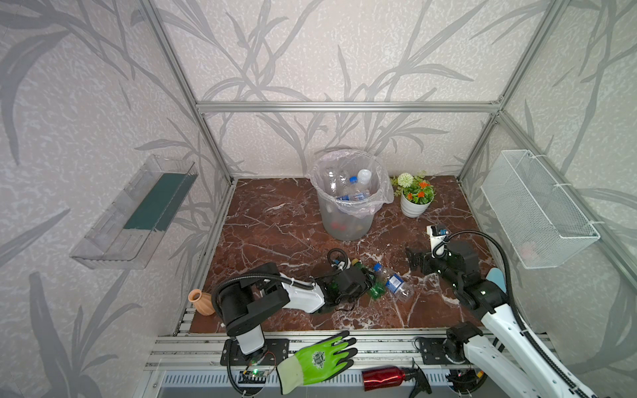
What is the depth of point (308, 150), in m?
1.147
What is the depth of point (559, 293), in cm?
74.0
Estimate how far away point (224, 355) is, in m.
0.740
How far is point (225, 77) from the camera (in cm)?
88.9
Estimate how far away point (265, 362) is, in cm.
72.7
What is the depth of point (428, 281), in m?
0.897
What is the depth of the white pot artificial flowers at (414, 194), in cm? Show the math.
Endpoints: (407, 172), (422, 217)
Physical size ≈ 21.0 cm
Size in the image = √((422 − 407)² + (217 − 172)²) = 47 px
Focal length ≈ 240 px
Depth = focal length × physical size / size in the image = 240 × 21.0 / 47 = 107.2 cm
